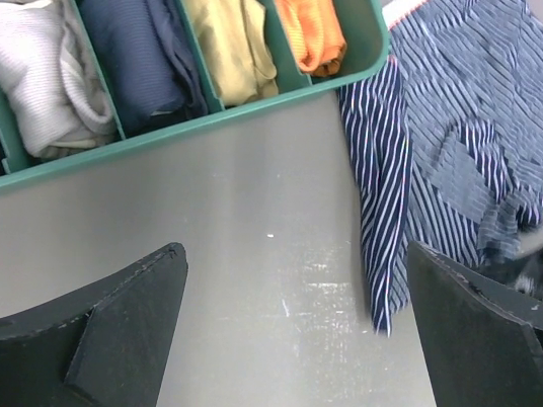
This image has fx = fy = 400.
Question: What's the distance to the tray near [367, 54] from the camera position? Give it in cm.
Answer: about 27.5 centimetres

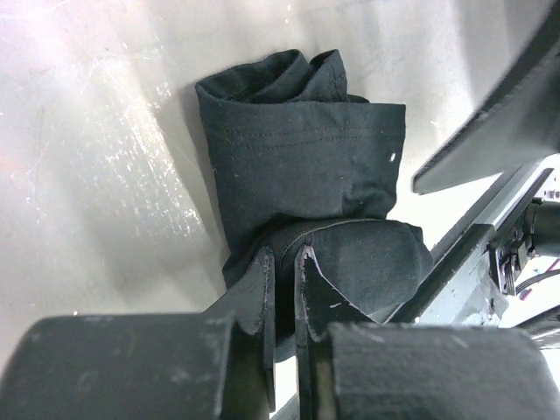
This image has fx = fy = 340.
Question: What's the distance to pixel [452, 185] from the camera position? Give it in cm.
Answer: about 18.2 centimetres

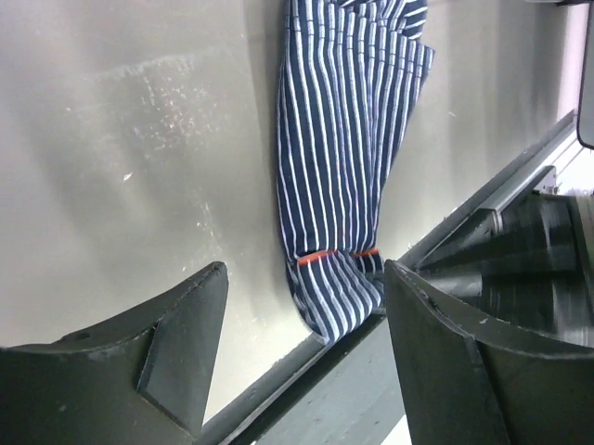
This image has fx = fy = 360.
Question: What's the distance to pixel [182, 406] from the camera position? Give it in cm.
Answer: about 9.7 centimetres

